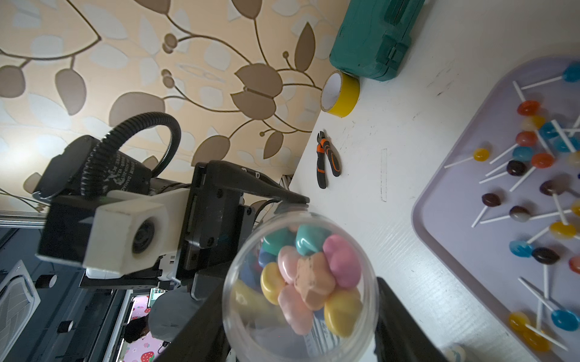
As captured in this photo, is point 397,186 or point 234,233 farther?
point 397,186

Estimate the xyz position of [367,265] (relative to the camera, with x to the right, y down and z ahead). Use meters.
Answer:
(0.031, 0.035, 0.086)

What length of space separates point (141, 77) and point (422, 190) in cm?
65.8

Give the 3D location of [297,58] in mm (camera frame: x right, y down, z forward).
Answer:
(8, -311, 571)

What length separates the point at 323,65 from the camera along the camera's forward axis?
59.8 cm

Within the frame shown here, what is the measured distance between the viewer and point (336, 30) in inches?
21.85

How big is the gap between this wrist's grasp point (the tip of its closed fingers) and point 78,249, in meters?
0.126

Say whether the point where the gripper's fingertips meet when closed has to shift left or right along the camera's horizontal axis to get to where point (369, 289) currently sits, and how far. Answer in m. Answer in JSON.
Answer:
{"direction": "right", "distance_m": 0.030}

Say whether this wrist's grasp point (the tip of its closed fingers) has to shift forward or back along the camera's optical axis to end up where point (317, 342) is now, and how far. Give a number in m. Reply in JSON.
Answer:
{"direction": "back", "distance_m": 0.017}

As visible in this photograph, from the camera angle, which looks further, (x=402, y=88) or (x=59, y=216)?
(x=402, y=88)

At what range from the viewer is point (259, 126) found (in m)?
0.654

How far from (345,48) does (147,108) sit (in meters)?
0.527

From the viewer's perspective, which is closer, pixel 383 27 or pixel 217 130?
pixel 383 27

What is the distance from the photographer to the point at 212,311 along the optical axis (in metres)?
0.077

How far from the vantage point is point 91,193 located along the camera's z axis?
0.124 metres

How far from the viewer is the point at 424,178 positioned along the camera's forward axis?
0.293 metres

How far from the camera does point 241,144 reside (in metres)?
0.672

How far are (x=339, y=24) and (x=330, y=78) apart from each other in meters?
0.188

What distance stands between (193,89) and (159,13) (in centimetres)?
15.7

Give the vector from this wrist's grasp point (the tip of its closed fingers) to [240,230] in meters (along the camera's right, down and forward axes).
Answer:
(-0.054, -0.002, 0.105)

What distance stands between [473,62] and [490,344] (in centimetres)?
30.0

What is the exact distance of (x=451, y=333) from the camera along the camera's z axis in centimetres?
24.0

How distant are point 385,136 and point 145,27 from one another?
56.6 centimetres

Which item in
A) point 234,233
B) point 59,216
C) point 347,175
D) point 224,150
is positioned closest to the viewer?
point 59,216

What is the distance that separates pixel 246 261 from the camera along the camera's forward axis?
90 mm

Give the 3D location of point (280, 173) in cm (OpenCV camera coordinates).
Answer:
(-5.3, -1.2, 77.9)

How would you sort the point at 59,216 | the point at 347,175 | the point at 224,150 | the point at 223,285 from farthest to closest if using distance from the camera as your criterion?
the point at 224,150
the point at 347,175
the point at 59,216
the point at 223,285
